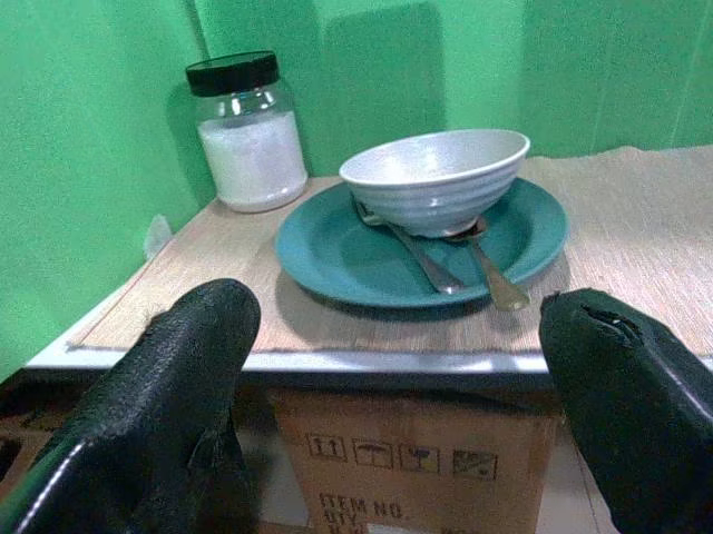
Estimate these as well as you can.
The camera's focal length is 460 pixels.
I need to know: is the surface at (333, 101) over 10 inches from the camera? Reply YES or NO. YES
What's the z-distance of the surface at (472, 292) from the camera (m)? 0.266 meters
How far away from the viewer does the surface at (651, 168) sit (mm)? 450 millimeters
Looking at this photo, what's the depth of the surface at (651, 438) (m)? 0.065 meters
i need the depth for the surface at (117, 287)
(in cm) 40.3 centimeters
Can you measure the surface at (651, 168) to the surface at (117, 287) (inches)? 20.5 inches
